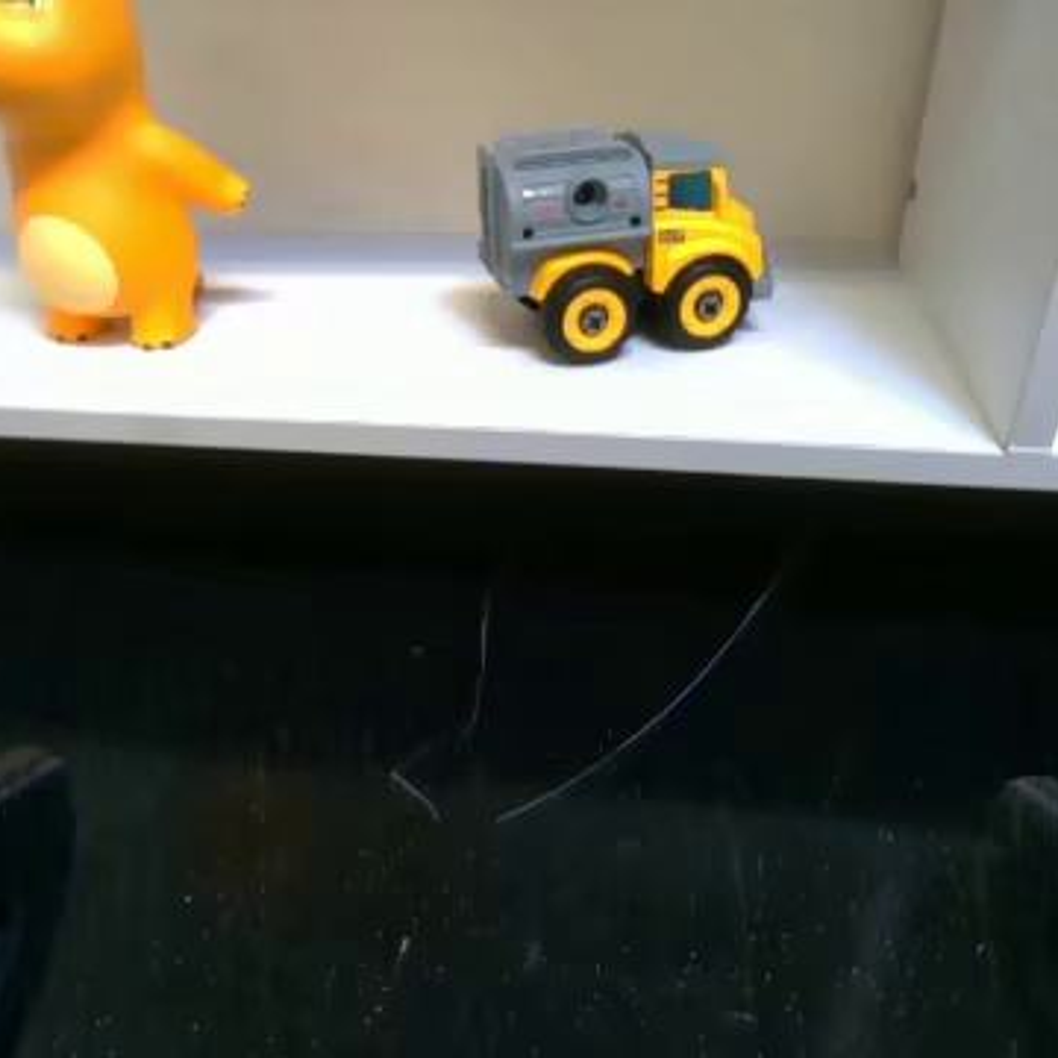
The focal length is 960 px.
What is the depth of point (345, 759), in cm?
30.7
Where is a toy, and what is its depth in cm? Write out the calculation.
Position in the image: (612, 218)
Edges: (625, 136), (625, 342)
Size in the image = 342 - 136 = 206 px
Actual size: about 6.7 cm
Distance = focal length * actual size / size in the image = 960 * 6.7 / 206 = 31.2 cm
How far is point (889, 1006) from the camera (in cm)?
23.2
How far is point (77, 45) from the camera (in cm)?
30.1
